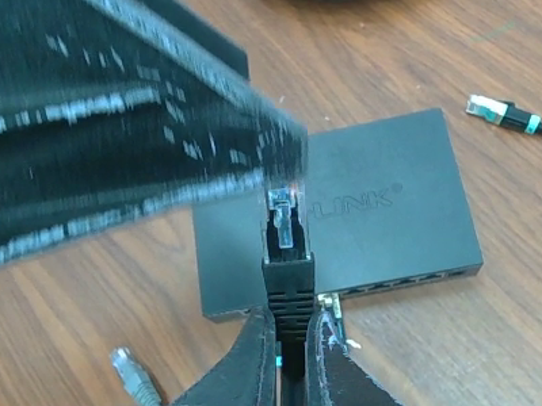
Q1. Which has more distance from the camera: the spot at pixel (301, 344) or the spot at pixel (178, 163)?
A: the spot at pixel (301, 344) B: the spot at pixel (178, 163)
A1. A

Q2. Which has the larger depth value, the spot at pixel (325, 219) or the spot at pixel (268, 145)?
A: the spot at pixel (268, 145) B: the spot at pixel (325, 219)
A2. B

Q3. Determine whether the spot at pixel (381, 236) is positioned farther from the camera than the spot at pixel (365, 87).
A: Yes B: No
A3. B

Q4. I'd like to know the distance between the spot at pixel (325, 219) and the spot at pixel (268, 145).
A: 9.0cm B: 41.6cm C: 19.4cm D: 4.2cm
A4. C

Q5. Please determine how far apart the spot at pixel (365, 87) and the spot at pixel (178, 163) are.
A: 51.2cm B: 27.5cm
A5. B

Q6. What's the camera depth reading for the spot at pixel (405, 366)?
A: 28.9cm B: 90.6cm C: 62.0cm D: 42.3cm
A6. A

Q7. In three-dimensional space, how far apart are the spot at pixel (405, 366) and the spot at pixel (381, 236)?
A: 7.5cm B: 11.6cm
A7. A

